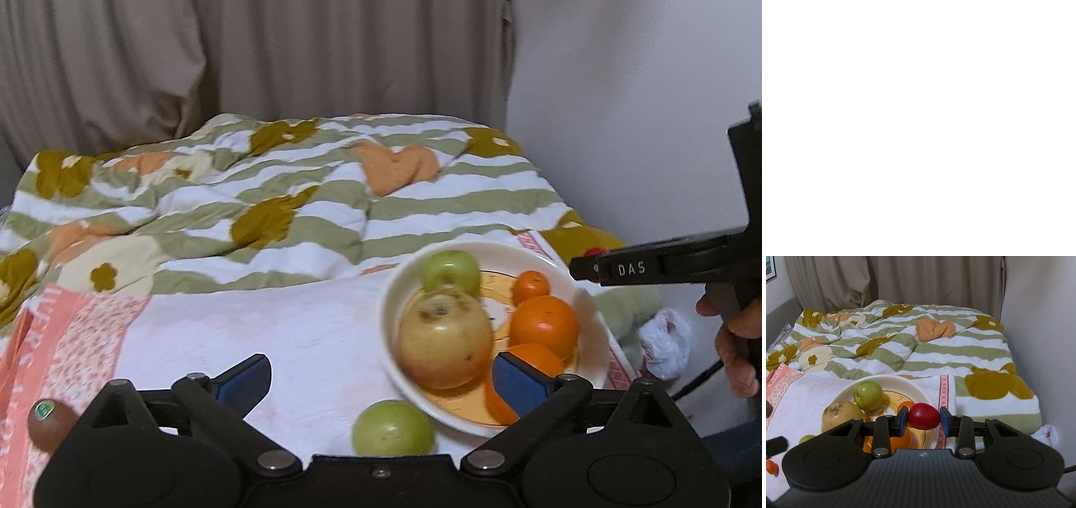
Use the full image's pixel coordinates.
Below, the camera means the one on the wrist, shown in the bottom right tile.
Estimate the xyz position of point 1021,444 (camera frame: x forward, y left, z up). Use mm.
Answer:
(52, -48, -34)

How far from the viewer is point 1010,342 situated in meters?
0.888

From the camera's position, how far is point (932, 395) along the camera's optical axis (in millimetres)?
275

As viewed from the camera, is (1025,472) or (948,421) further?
(948,421)

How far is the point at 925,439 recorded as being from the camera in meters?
0.190

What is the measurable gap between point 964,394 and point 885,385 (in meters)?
0.244

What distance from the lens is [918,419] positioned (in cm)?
12.7

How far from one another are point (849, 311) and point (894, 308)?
1.458 feet

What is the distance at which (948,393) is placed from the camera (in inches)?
10.71

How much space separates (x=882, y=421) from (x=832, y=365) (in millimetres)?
703

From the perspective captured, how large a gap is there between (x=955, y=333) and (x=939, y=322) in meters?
0.179

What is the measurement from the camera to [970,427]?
0.082 metres

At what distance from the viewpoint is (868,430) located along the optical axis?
0.297ft

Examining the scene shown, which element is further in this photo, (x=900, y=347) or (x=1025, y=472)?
(x=900, y=347)

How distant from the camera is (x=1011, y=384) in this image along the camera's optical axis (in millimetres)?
370

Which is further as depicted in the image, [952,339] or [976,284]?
[976,284]

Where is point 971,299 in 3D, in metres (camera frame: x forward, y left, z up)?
(1.129, -0.439, 0.684)
